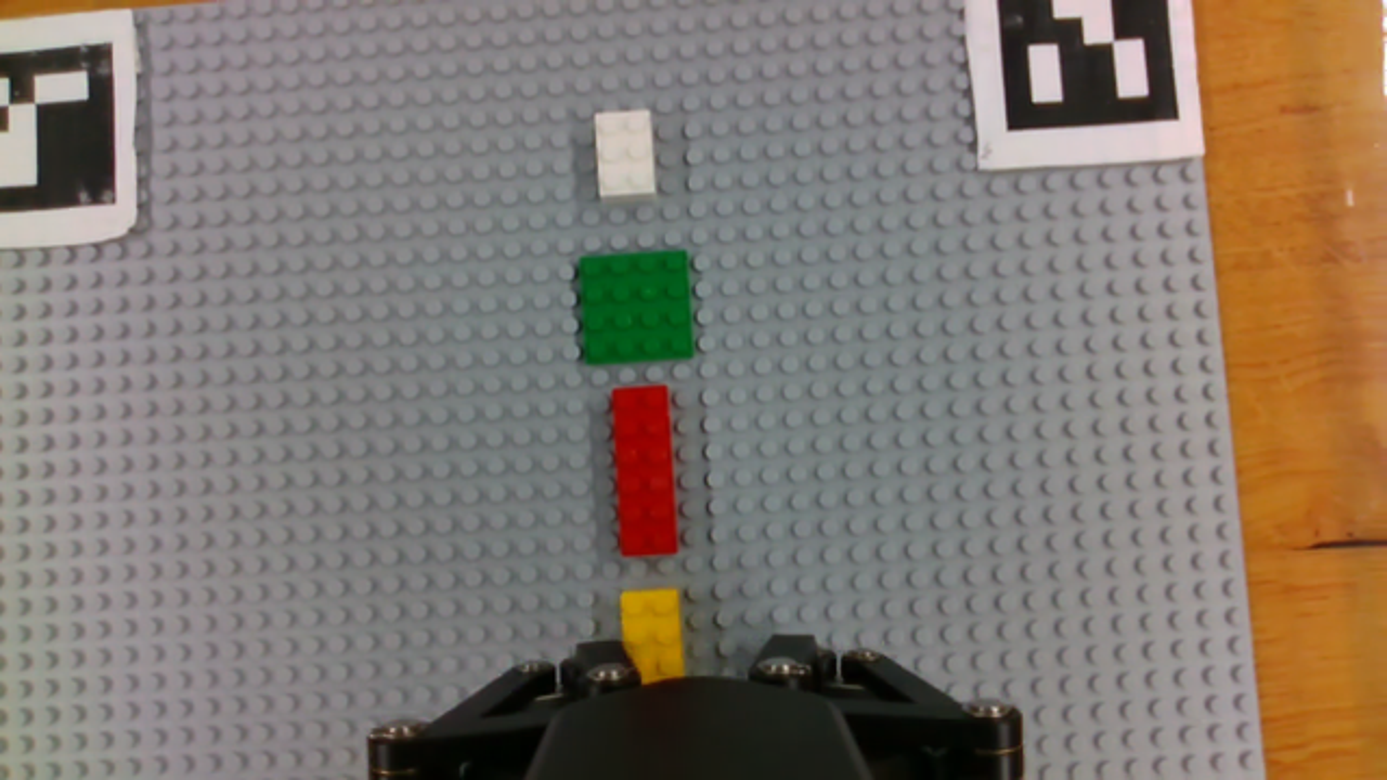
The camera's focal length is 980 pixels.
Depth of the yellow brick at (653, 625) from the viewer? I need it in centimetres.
27.2
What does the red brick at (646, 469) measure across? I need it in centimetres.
1.6
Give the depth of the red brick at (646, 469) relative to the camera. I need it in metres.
0.274
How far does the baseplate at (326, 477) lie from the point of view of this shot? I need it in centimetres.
28.4
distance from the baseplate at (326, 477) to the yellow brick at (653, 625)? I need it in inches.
4.1
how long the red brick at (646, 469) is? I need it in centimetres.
4.7
